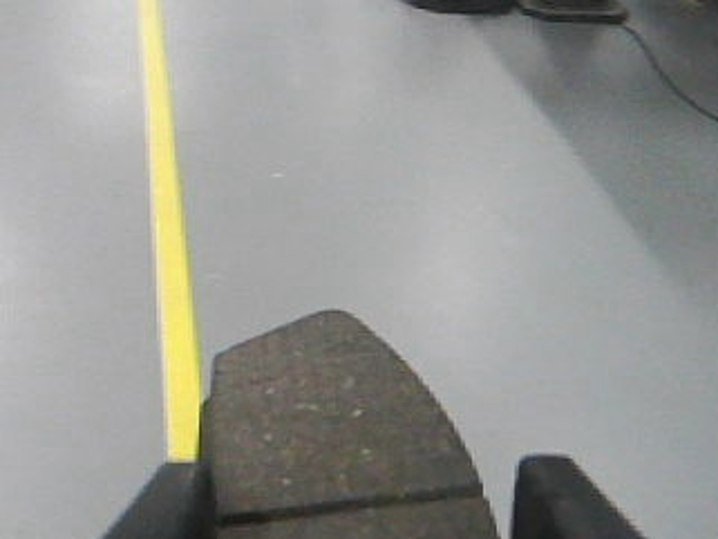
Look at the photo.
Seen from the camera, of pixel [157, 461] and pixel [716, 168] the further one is pixel [716, 168].
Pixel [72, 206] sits 218 cm from the camera.
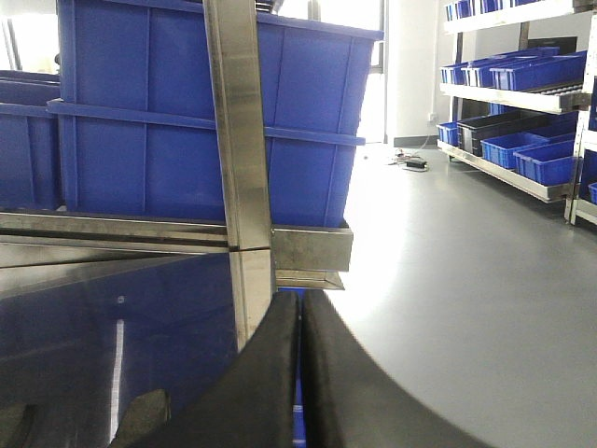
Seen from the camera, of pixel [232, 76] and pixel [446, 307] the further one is pixel [446, 307].
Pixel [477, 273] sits 255 cm from the camera.
